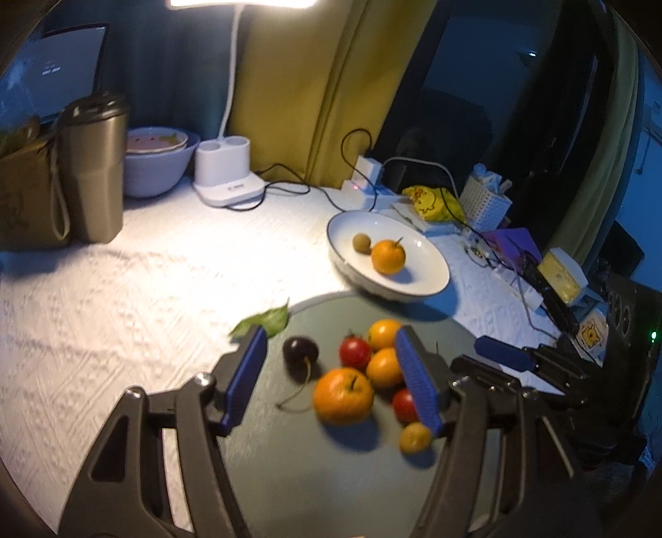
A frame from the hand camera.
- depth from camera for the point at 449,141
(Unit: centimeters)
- 58.3 centimeters
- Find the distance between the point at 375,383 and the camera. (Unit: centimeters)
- 18.5 centimeters
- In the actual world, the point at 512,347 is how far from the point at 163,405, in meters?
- 0.231 meters
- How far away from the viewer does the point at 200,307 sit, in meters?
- 0.205 meters
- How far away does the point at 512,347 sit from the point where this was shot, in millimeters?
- 161 millimeters
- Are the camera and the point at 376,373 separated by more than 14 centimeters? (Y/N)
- Y
